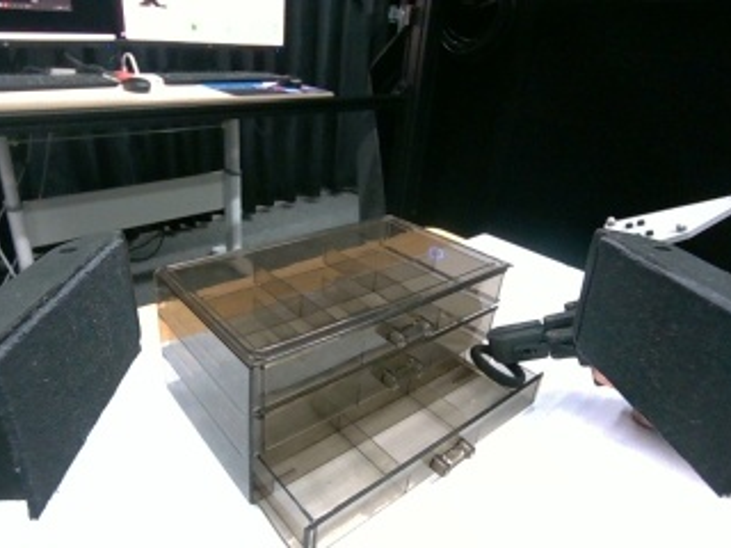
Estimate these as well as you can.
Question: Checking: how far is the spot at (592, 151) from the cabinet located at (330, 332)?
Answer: 98.7 cm.

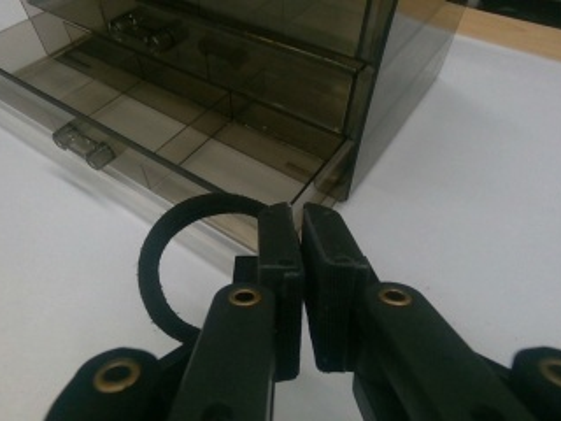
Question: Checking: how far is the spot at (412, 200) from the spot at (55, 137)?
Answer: 17.3 cm.

